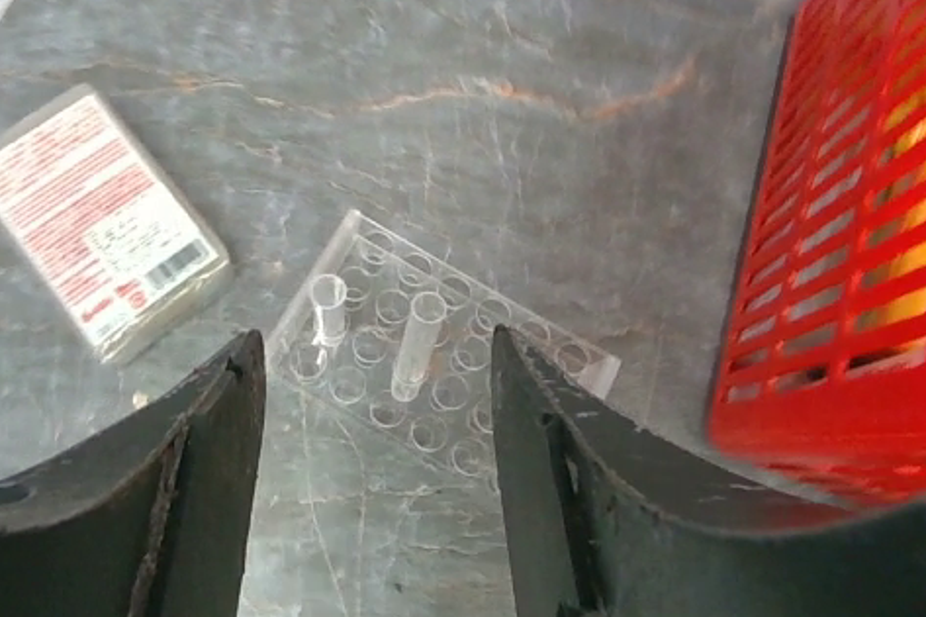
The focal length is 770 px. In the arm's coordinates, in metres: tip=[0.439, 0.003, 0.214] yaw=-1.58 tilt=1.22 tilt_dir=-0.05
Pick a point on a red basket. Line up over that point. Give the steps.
Red basket: at (887, 175)
Spot straight below the gripper: (334, 456)
Offset right in the image ≈ 0.175 m
Offset up in the image ≈ 0.078 m
Image right, in the arm's axes = (cos(yaw), sin(yaw)) = (cos(-1.58), sin(-1.58)) = (-0.009, -1.000)
Image up, in the arm's axes = (-sin(yaw), cos(yaw)) = (1.000, -0.009)
Move = offset right × image right + offset up × image up = 0.175 × (-0.009, -1.000) + 0.078 × (1.000, -0.009) = (0.076, -0.176) m
New position = tip + move = (0.439, 0.003) + (0.076, -0.176) = (0.515, -0.173) m
Length of the move = √(0.076² + (-0.176)²) = 0.192 m
Lined up already (within 0.02 m)? 0.192 ≥ 0.02, so no
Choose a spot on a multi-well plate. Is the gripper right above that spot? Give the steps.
Multi-well plate: at (433, 371)
Spot straight below the gripper: (334, 456)
Offset right in the image ≈ 0.044 m
Offset up in the image ≈ 0.036 m
Image right, in the arm's axes = (cos(yaw), sin(yaw)) = (cos(-1.58), sin(-1.58)) = (-0.009, -1.000)
Image up, in the arm's axes = (-sin(yaw), cos(yaw)) = (1.000, -0.009)
Move = offset right × image right + offset up × image up = 0.044 × (-0.009, -1.000) + 0.036 × (1.000, -0.009) = (0.036, -0.044) m
New position = tip + move = (0.439, 0.003) + (0.036, -0.044) = (0.475, -0.041) m
Length of the move = √(0.036² + (-0.044)²) = 0.057 m
Lined up (within 0.02 m)? 0.057 ≥ 0.02, so no
